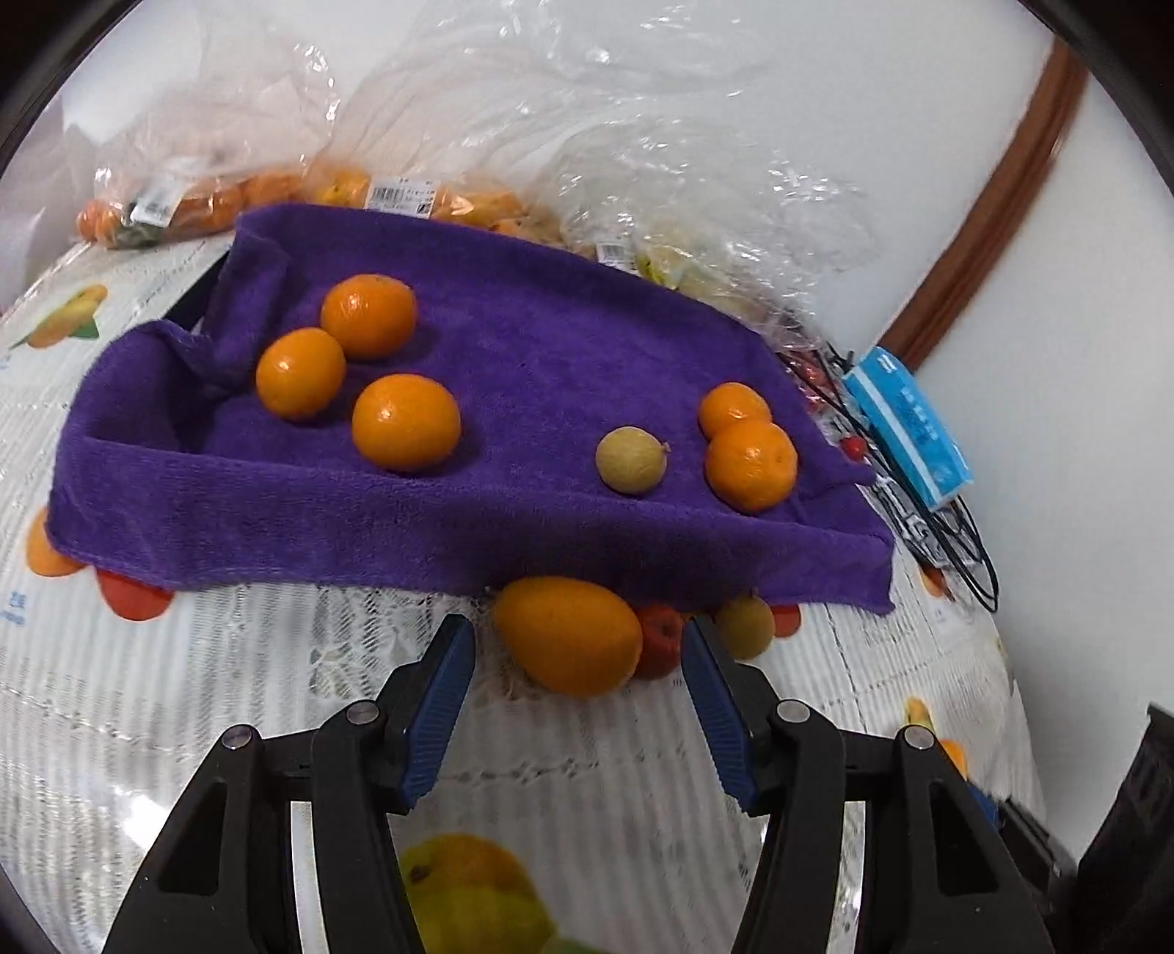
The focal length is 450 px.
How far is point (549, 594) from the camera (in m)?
0.114
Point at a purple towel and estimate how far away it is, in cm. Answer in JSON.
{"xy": [514, 353], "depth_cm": 21.3}
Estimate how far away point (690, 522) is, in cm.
13.5
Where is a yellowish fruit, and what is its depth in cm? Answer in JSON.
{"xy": [745, 626], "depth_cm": 14.9}
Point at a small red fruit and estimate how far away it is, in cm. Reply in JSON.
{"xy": [661, 639], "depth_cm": 12.9}
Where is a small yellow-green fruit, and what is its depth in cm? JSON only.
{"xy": [632, 461], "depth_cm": 16.6}
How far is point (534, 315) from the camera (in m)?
0.247
